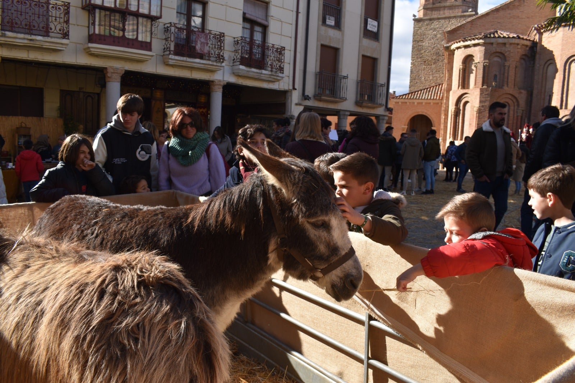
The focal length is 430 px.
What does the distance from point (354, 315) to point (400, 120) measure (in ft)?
134

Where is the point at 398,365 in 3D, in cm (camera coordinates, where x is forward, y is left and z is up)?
(273, -70, -111)

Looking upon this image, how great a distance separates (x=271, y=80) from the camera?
20.6 metres

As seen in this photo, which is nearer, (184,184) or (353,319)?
(353,319)

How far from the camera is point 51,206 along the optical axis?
3.10 metres

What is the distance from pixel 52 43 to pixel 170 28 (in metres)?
4.44

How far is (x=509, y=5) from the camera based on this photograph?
4216 centimetres

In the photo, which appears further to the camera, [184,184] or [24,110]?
[24,110]

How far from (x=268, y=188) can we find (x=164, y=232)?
2.22ft

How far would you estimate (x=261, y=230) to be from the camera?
96.2 inches

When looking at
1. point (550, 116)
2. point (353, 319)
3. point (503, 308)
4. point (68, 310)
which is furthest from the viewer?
point (550, 116)

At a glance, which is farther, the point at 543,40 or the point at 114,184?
the point at 543,40

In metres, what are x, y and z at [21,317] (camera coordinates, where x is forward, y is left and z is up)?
(1.40, 0.87, -0.41)

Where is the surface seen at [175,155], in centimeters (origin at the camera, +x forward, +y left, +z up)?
(471, 122, 39)

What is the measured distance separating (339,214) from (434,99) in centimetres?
4208

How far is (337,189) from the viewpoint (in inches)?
131

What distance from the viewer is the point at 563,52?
107ft

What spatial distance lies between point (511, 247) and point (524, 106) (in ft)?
134

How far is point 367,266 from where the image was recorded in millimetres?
2926

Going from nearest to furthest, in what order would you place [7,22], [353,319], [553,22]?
[353,319] < [553,22] < [7,22]

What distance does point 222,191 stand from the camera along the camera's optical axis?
2711 millimetres

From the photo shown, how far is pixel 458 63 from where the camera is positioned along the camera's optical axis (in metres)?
37.7

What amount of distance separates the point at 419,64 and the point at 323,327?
171 ft
